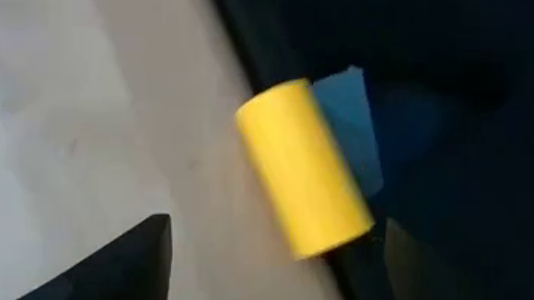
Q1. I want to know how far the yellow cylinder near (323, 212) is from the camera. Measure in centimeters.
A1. Maybe 17.5 cm.

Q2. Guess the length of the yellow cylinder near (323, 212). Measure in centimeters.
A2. My estimate is 6.2 cm.

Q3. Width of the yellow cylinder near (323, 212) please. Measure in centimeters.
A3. My estimate is 3.1 cm.

